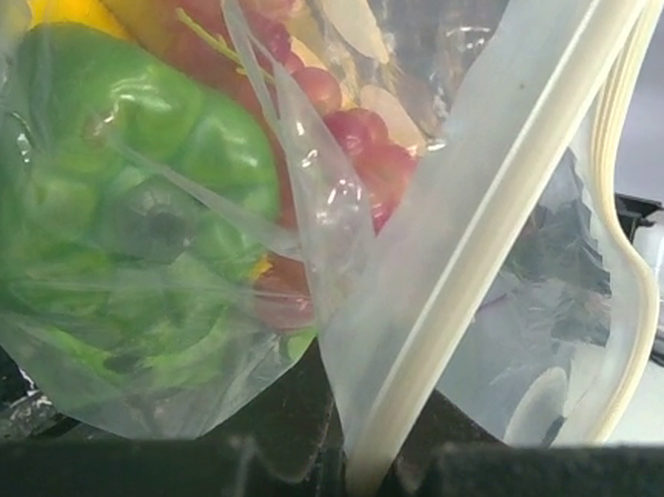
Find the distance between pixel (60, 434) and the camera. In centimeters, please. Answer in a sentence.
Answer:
That's 32.7 centimetres.
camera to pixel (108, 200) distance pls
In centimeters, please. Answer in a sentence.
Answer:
Pixel (108, 200) sits about 18.0 centimetres away.
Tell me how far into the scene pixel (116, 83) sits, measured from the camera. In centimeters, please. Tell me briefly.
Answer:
Somewhere near 16.7 centimetres.
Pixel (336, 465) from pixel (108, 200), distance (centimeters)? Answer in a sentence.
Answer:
My estimate is 12.3 centimetres.
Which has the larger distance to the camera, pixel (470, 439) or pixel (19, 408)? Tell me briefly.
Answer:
Pixel (19, 408), I'd say.
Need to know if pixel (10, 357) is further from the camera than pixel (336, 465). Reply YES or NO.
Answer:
YES
